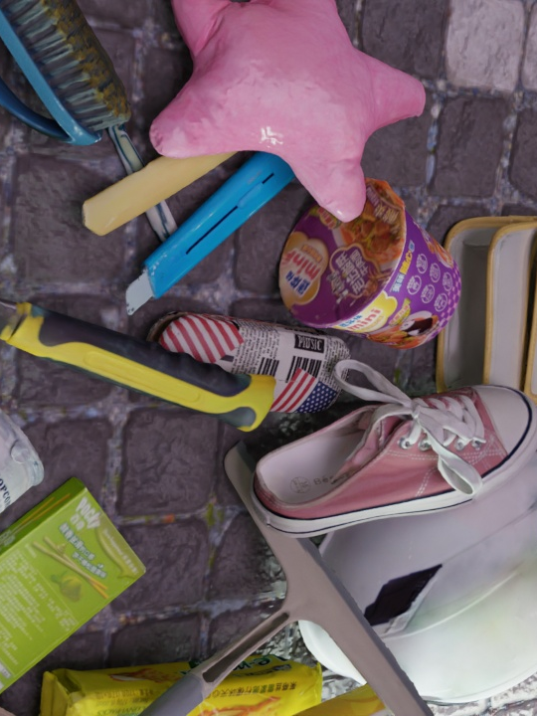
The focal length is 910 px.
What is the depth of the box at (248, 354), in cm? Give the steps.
Opposite edges: (147, 337), (332, 373)
Physical size parallel to the image plane ≈ 13.7 cm
Apparent size = √((332 − 147)² + (373 − 337)²) = 188 px
Distance = focal length × physical size ÷ apparent size = 910 × 13.7 ÷ 188 = 66.3 cm
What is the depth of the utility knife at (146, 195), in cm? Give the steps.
Opposite edges: (94, 234), (231, 152)
Physical size parallel to the image plane ≈ 10.5 cm
Apparent size = √((231 − 94)² + (234 − 152)²) = 160 px
Distance = focal length × physical size ÷ apparent size = 910 × 10.5 ÷ 160 = 59.7 cm
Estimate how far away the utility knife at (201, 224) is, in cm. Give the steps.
Opposite edges: (126, 304), (282, 159)
Physical size parallel to the image plane ≈ 14.6 cm
Apparent size = √((282 − 126)² + (304 − 159)²) = 213 px
Distance = focal length × physical size ÷ apparent size = 910 × 14.6 ÷ 213 = 62.4 cm
